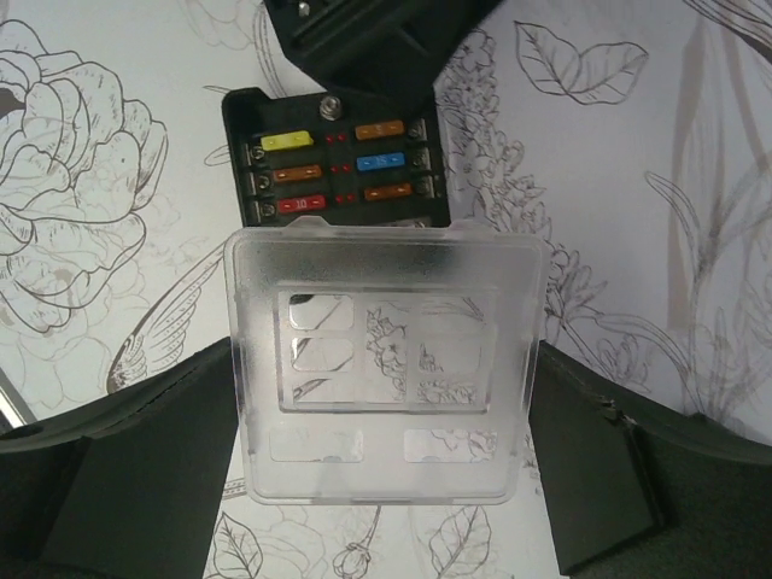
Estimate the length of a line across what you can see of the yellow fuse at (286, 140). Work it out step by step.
Physical size: about 1.9 cm
Endpoints: (262, 145), (310, 137)
Apparent size = sqrt((310 - 262)^2 + (145 - 137)^2) = 49 px
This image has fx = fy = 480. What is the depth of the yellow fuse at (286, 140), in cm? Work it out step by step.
Depth = focal length * physical size / apparent size = 480 * 1.9 / 49 = 18.6 cm
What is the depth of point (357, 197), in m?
0.19
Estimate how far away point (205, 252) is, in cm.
22.6
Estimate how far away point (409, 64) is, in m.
0.16
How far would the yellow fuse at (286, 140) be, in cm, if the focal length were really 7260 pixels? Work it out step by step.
Depth = focal length * physical size / apparent size = 7260 * 1.9 / 49 = 281.5 cm
